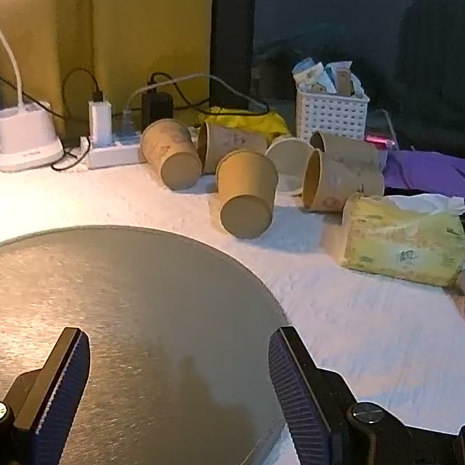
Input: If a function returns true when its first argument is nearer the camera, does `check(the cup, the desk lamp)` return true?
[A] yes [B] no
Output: A
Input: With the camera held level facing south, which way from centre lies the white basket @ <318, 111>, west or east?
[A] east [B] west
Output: B
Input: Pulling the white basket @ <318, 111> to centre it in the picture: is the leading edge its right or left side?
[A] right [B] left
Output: B
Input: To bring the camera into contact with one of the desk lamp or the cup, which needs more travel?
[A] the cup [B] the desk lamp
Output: B
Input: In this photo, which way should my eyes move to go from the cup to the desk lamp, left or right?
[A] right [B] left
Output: B
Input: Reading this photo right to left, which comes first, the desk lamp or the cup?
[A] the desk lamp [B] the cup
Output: B
